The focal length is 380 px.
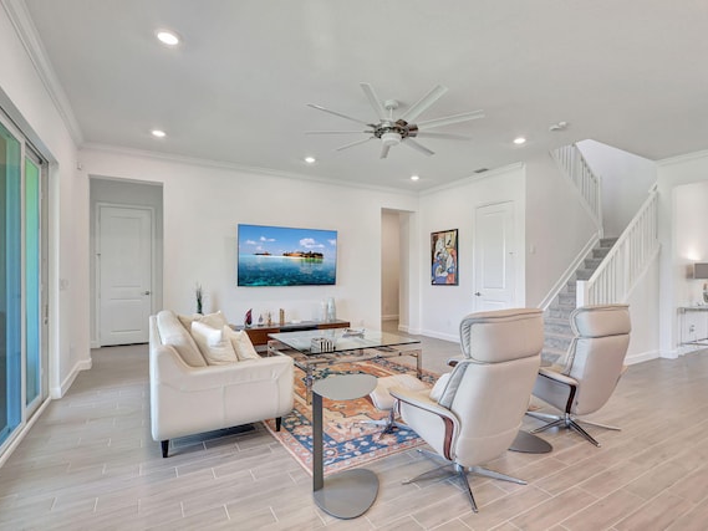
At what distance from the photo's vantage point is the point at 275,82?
10.8ft

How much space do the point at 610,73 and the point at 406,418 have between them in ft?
10.3

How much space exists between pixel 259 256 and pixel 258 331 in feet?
3.84

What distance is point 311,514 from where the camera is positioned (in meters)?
1.94

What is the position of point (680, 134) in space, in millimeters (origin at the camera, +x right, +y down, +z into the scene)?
(3865, -1549, 4286)

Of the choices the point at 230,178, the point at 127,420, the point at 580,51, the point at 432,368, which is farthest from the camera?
the point at 230,178

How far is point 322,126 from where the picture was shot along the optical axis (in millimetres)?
4209

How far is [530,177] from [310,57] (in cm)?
400

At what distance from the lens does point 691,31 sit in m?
2.44

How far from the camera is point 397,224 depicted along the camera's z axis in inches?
396

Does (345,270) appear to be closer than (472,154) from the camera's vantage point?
No

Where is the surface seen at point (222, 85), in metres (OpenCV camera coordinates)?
(-1.15, -1.58, 3.34)

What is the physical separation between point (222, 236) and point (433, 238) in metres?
3.80

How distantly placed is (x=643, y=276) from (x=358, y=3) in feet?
17.4

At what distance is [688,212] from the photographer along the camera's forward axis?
553cm

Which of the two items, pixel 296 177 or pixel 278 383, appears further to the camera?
pixel 296 177

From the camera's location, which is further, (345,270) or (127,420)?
(345,270)

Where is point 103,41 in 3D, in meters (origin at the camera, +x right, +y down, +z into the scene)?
(-1.78, -1.60, 2.75)

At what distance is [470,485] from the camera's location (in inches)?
85.6

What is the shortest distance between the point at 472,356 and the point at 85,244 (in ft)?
16.6

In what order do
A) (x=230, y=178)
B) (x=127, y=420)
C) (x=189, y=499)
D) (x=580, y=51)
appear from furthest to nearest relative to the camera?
(x=230, y=178), (x=127, y=420), (x=580, y=51), (x=189, y=499)

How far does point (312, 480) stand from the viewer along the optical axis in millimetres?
2178

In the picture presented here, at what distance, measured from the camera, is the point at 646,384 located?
13.1 ft
